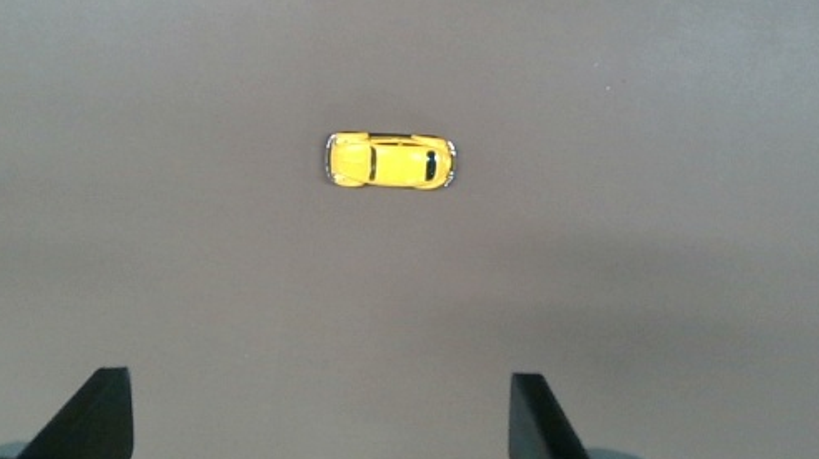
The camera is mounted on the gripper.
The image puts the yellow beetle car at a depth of 55 cm.
